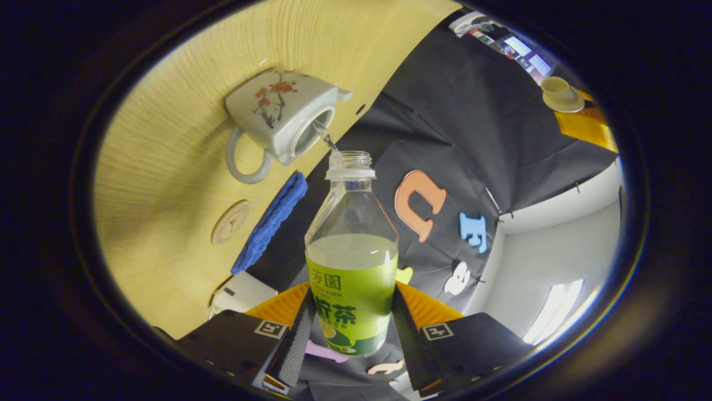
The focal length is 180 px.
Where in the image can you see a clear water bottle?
(353, 262)

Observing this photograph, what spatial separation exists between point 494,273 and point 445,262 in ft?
5.820

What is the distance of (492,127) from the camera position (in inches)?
28.45

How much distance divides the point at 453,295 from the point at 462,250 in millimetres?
341

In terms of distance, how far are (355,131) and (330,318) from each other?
2.740 feet

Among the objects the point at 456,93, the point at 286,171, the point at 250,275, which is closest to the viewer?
the point at 286,171

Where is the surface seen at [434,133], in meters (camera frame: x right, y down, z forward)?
(0.477, -0.497, 0.955)

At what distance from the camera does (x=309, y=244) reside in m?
0.112

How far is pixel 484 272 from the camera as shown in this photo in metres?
1.048

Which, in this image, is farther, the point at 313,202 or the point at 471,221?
the point at 471,221

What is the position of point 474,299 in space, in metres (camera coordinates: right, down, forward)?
(1.374, 1.278, 1.476)

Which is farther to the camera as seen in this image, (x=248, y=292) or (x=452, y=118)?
(x=452, y=118)

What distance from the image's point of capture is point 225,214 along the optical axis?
8.08 inches

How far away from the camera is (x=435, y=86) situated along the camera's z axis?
0.662 m

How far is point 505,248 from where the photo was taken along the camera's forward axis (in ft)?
6.403

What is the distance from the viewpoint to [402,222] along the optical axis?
2.635ft

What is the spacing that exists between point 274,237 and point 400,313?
1.950 feet

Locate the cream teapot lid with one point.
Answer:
(560, 93)

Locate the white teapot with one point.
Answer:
(278, 108)

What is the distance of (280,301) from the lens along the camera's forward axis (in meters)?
0.098

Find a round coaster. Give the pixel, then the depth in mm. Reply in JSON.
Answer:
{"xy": [231, 223], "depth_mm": 232}
